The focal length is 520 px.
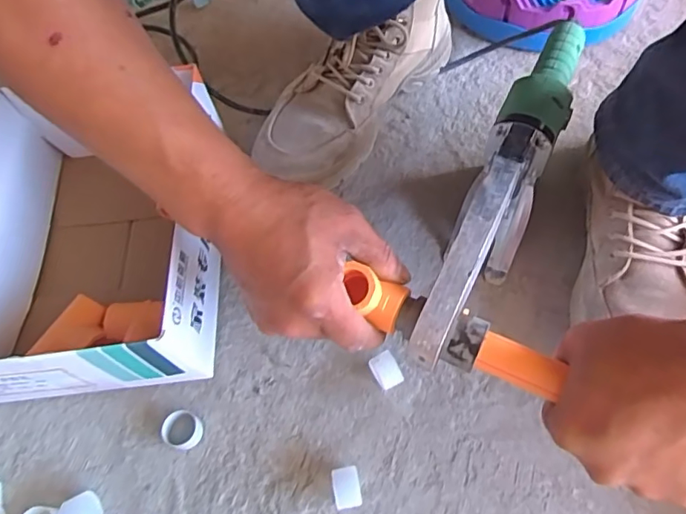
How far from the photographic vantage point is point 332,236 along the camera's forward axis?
320 mm

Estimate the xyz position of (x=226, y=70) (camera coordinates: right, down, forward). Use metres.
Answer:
(-0.139, -0.224, 0.628)

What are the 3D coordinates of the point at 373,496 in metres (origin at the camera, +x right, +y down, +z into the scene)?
(0.024, 0.181, 0.393)

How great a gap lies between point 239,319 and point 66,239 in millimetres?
204

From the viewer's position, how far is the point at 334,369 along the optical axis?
1.454 feet

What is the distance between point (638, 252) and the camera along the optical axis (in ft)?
1.28

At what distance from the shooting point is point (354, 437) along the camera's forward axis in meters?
0.41

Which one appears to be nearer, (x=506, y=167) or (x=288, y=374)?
(x=506, y=167)

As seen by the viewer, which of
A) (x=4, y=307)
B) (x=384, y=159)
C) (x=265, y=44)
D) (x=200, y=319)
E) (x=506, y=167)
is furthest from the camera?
(x=265, y=44)

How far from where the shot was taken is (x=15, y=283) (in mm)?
477

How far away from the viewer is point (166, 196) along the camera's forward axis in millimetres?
313

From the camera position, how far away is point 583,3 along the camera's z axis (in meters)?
0.55

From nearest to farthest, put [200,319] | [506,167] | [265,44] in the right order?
[506,167] → [200,319] → [265,44]

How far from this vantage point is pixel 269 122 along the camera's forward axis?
0.52 metres

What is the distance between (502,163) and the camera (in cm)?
36.7

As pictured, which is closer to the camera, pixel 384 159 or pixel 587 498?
pixel 587 498

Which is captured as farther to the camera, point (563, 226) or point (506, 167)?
point (563, 226)

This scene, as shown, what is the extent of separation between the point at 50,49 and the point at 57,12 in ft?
0.06

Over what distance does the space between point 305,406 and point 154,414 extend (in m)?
0.13

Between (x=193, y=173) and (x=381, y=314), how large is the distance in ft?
0.48

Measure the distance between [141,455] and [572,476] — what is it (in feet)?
1.10

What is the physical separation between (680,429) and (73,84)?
0.36m

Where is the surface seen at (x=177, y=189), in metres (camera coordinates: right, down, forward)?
(-0.098, -0.040, 0.311)
